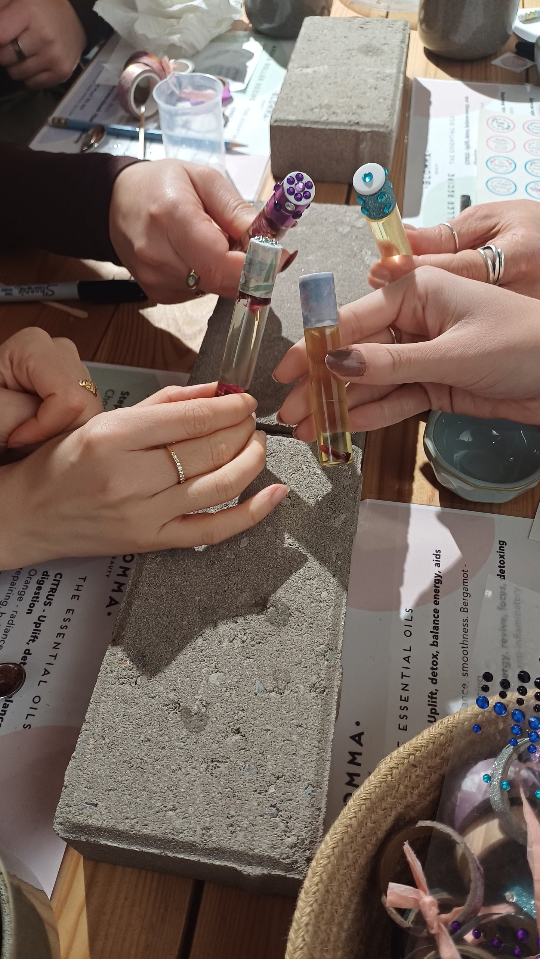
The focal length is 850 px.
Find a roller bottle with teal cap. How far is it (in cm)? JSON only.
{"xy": [380, 210], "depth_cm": 35.8}
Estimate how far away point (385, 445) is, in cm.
42.9
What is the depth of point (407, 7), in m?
0.687
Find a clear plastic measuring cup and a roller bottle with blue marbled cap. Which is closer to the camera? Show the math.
Clear plastic measuring cup: at (192, 118), depth ~ 54.1 cm
Roller bottle with blue marbled cap: at (319, 369), depth ~ 36.8 cm
Depths: 36.8 < 54.1
Closer: roller bottle with blue marbled cap
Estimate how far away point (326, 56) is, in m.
0.556
